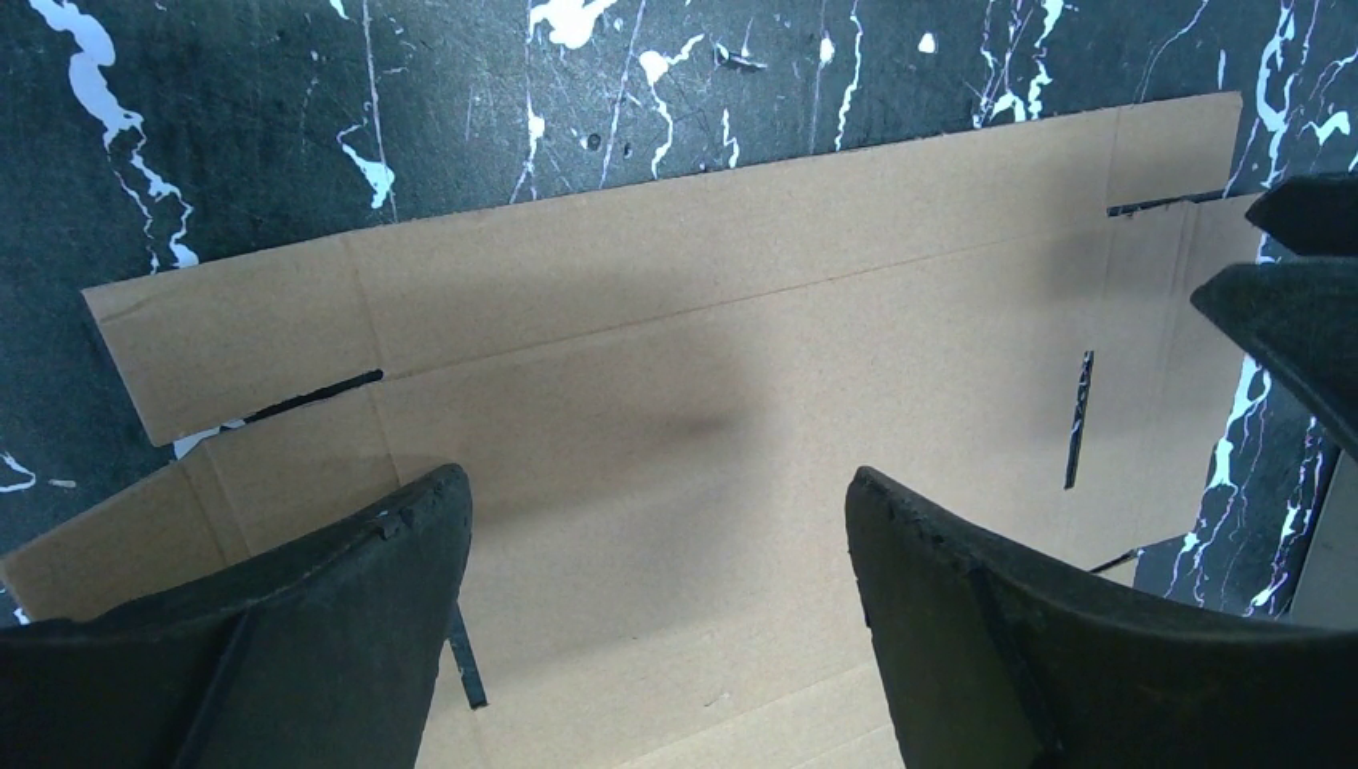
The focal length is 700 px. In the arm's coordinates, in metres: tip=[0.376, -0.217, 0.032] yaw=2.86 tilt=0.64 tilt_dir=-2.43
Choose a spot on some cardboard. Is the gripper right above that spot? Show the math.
Cardboard: pixel (673, 385)
Spot straight below the gripper: (630, 444)
Gap right in the image ≈ 0.011 m
Gap up in the image ≈ 0.013 m
Image right, in the arm's axes = (cos(yaw), sin(yaw)) = (cos(2.86), sin(2.86)) = (-0.961, 0.278)
Image up, in the arm's axes = (-sin(yaw), cos(yaw)) = (-0.278, -0.961)
Move = gap right × image right + gap up × image up = 0.011 × (-0.961, 0.278) + 0.013 × (-0.278, -0.961) = (-0.014, -0.009) m
Goal = tip + move = (0.376, -0.217) + (-0.014, -0.009) = (0.362, -0.226) m
Length of the move = √((-0.014)² + (-0.009)²) = 0.017 m
Lined up (within 0.02 m)? 0.017 < 0.02, so yes
